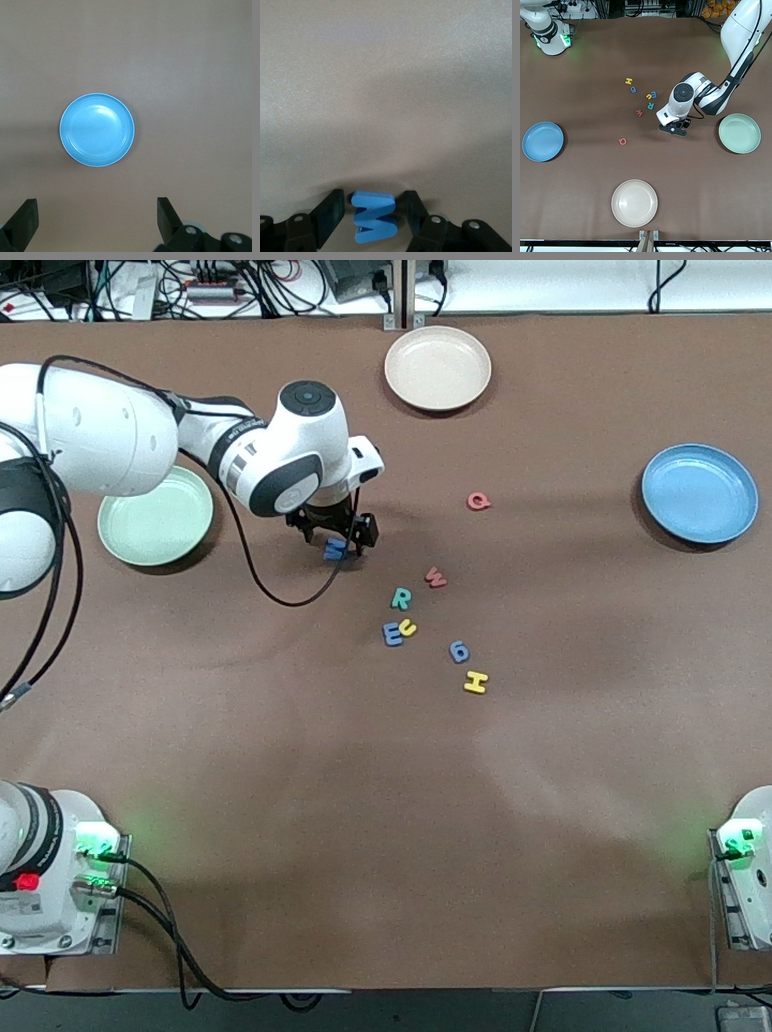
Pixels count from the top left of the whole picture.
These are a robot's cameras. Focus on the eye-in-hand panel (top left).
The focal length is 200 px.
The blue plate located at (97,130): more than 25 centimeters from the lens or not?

Yes.

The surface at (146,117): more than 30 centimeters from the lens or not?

Yes.

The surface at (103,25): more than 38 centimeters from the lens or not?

Yes.

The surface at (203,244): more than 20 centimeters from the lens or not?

No.

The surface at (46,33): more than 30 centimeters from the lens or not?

Yes.

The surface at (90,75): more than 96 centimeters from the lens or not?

No.

